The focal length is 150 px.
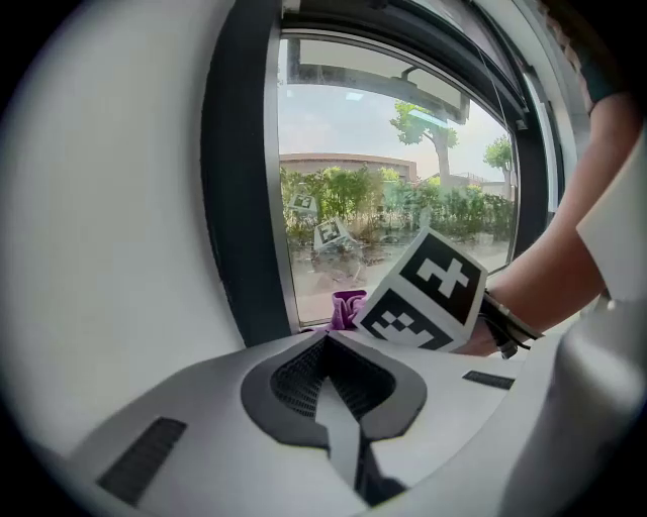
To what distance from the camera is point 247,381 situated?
0.05 metres

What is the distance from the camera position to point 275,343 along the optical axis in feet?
0.28

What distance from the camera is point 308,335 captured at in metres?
0.10

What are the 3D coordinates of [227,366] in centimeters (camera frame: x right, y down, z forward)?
(-4.7, 5.3, 5.8)

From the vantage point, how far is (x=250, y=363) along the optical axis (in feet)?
0.21

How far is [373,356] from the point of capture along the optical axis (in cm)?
6.7

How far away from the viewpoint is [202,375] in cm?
4.7

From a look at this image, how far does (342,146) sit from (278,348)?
54.4cm

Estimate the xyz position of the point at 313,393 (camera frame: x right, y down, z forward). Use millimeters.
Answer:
(-7, 93, 84)

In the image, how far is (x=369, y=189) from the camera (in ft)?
1.59

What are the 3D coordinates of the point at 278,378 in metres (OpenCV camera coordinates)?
(-0.021, 0.056, 0.058)

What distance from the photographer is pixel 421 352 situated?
0.07 meters

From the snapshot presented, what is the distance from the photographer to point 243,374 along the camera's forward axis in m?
0.05
